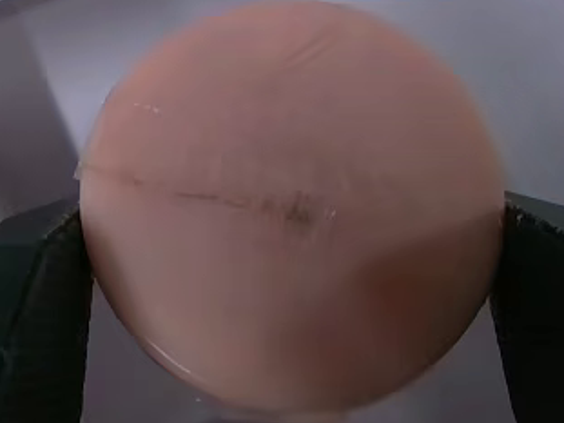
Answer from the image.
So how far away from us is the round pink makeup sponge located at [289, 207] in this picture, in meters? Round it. The round pink makeup sponge located at [289, 207] sits about 0.09m away.
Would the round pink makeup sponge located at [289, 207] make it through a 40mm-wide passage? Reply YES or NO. NO
